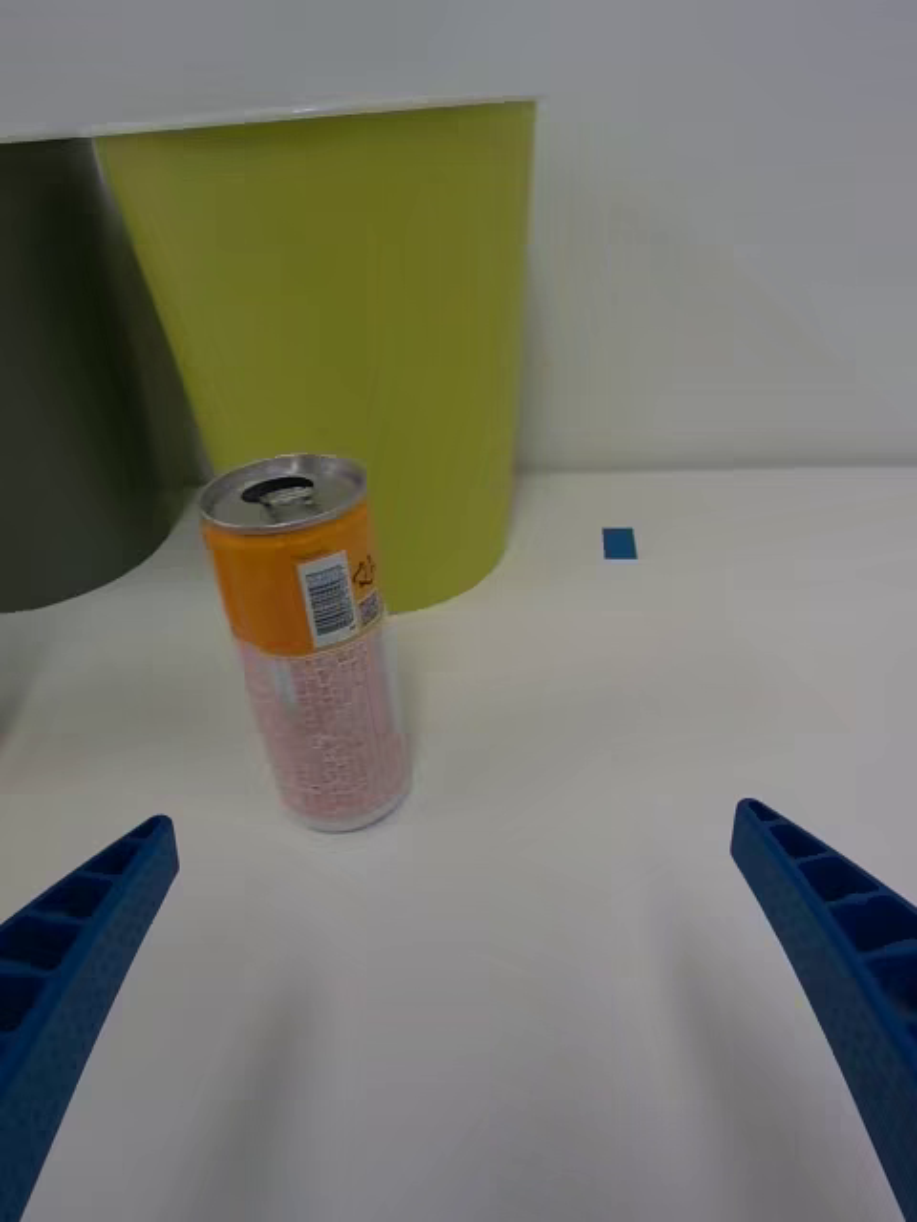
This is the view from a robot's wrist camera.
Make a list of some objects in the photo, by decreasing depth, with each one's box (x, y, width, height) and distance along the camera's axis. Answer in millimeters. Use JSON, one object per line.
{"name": "blue square", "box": [602, 529, 36, 30], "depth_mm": 453}
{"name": "dark gray bin", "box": [0, 139, 170, 472], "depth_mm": 419}
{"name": "yellow-green bin", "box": [96, 101, 439, 510], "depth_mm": 302}
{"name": "orange pink can", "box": [201, 454, 208, 377], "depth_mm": 212}

